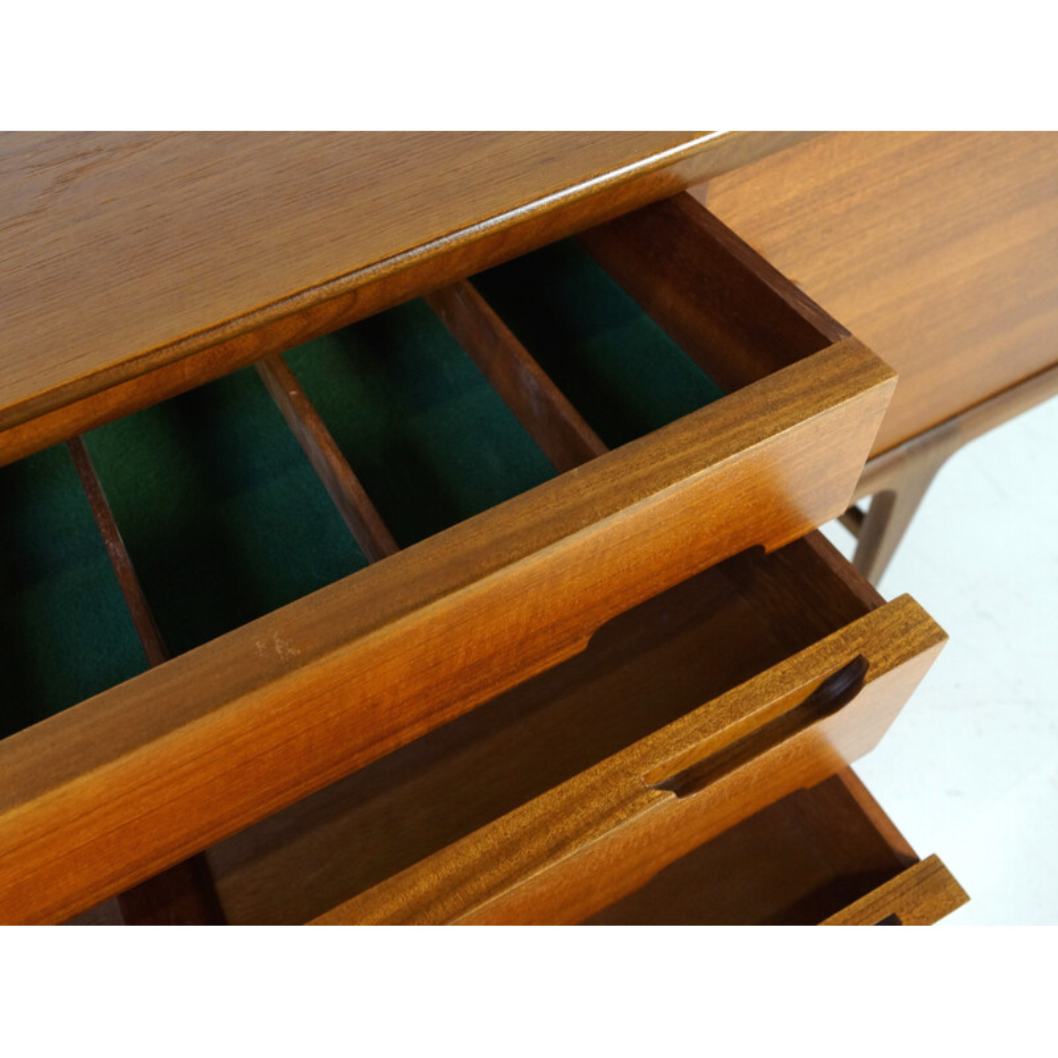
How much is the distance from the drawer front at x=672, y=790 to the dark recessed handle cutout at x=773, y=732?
~0.059 m
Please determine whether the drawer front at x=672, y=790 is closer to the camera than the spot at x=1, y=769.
No
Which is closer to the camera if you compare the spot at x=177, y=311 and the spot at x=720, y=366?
The spot at x=177, y=311
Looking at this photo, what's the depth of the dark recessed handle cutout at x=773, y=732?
~0.801 m
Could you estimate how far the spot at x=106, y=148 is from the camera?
~0.806 m
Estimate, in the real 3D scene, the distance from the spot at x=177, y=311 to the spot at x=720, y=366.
~0.287 m
